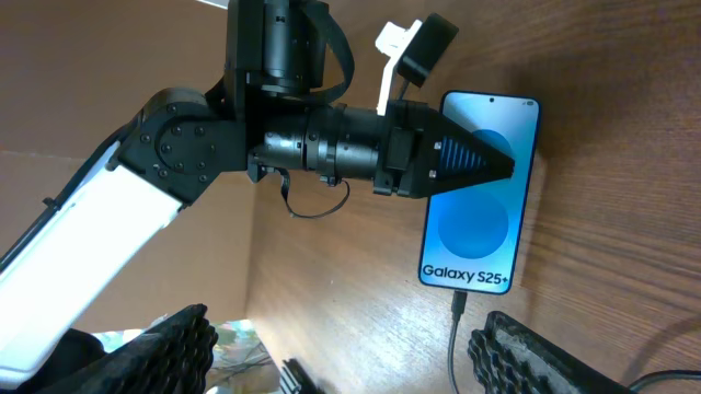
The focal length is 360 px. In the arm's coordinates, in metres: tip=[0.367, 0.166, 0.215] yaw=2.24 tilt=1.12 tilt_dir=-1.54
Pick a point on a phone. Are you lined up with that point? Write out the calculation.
Phone: at (475, 212)
Going straight down, the gripper lands at: (671, 283)
Gap right in the picture ≈ -0.102 m
Gap up in the picture ≈ 0.047 m
Picture right, in the arm's axes = (cos(yaw), sin(yaw)) = (cos(2.24), sin(2.24)) = (-0.620, 0.784)
Picture up, in the arm's axes = (-sin(yaw), cos(yaw)) = (-0.784, -0.620)
Move = gap right · picture right + gap up · picture up = -0.102 · (-0.620, 0.784) + 0.047 · (-0.784, -0.620) = (0.026, -0.109) m
New position = tip + move = (0.367, 0.166) + (0.026, -0.109) = (0.393, 0.057) m
Length of the move = √(0.026² + (-0.109)²) = 0.112 m
Lined up (within 0.02 m)? 0.112 ≥ 0.02, so no
